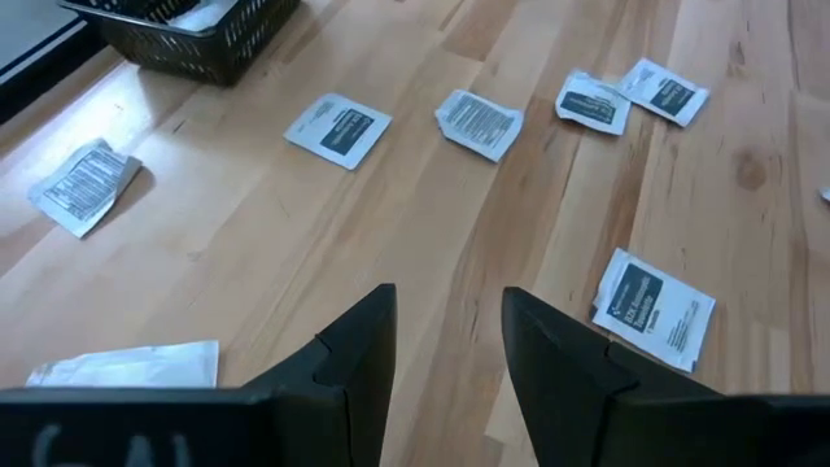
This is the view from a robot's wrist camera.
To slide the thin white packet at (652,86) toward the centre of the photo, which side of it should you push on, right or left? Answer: right
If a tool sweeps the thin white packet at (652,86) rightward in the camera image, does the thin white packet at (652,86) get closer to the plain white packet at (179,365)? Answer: no
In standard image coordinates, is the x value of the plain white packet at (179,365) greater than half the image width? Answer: no
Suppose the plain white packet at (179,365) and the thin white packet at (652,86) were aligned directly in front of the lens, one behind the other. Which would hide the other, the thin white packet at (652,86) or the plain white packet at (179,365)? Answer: the plain white packet
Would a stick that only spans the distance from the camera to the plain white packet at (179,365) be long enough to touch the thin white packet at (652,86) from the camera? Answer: no
